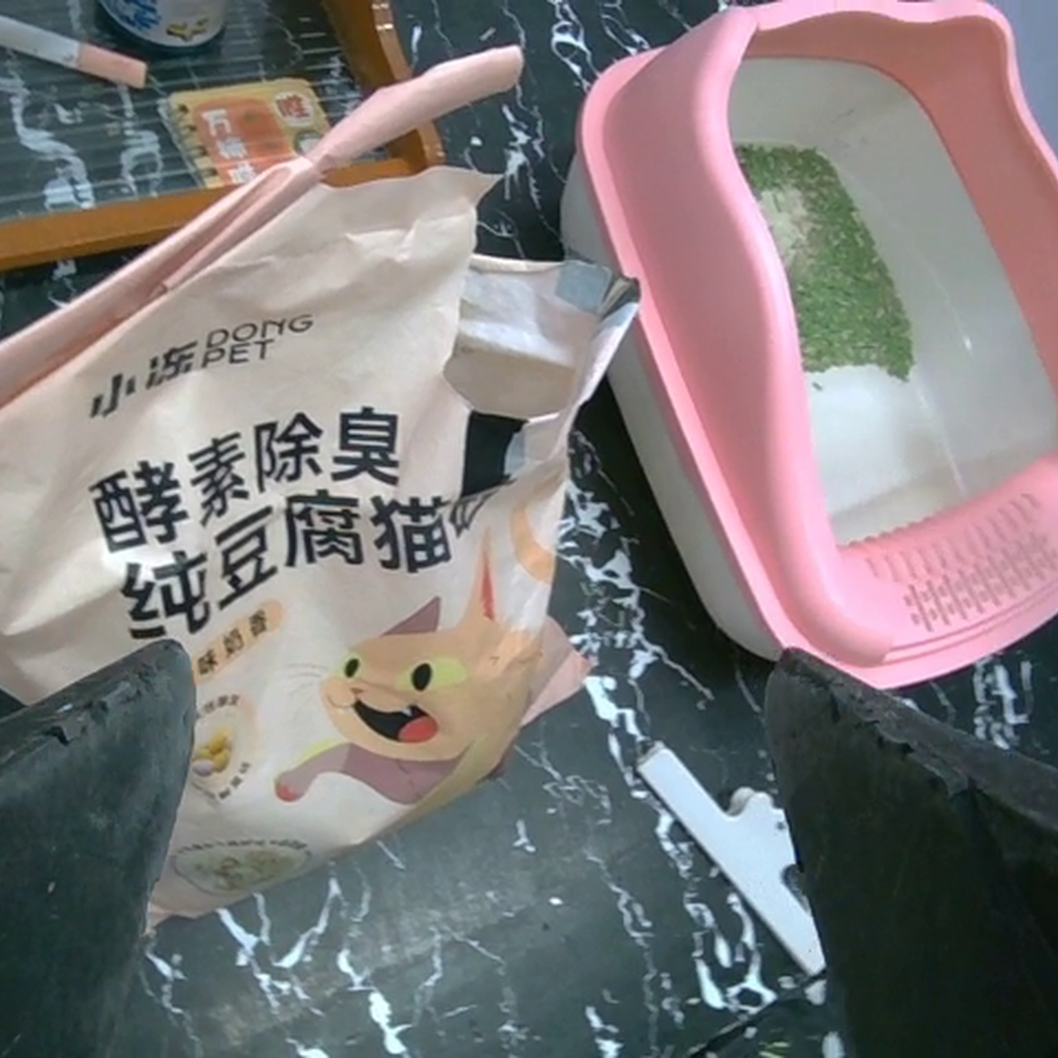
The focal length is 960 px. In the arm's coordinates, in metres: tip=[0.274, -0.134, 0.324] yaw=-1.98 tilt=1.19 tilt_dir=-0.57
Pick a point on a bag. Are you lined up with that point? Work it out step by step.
Bag: pixel (252, 479)
Where the gripper would land if it went straight down: (266, 733)
Offset right in the picture ≈ -0.018 m
Offset up in the picture ≈ 0.071 m
Picture right, in the arm's axes = (cos(yaw), sin(yaw)) = (cos(-1.98), sin(-1.98)) = (-0.398, -0.917)
Picture up, in the arm's axes = (-sin(yaw), cos(yaw)) = (0.917, -0.398)
Move = offset right × picture right + offset up × picture up = -0.018 × (-0.398, -0.917) + 0.071 × (0.917, -0.398) = (0.072, -0.012) m
New position = tip + move = (0.274, -0.134) + (0.072, -0.012) = (0.346, -0.146) m
Distance to move = √(0.072² + (-0.012)²) = 0.073 m
Lined up (within 0.02 m)? 0.073 ≥ 0.02, so no
